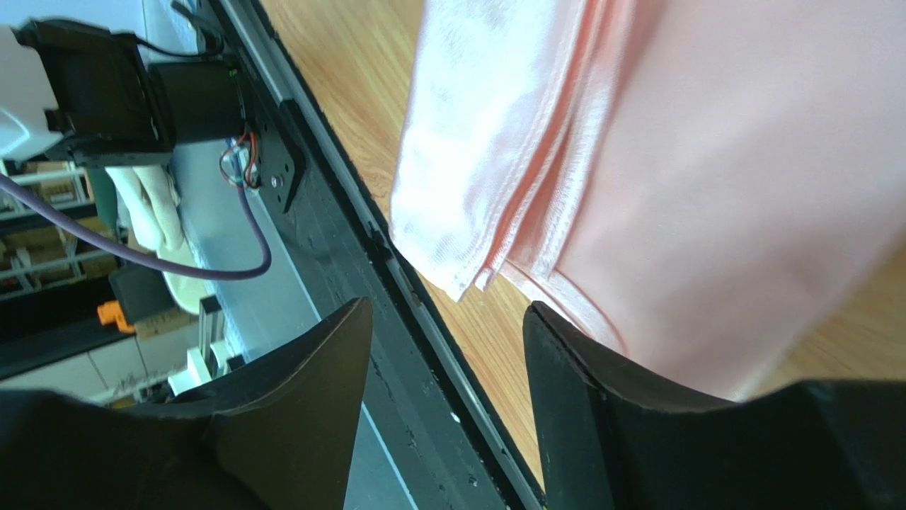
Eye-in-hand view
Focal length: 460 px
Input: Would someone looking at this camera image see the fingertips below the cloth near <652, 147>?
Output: yes
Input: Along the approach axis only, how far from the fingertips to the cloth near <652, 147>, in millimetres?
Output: ~34 millimetres
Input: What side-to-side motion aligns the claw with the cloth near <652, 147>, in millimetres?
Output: right by 65 millimetres
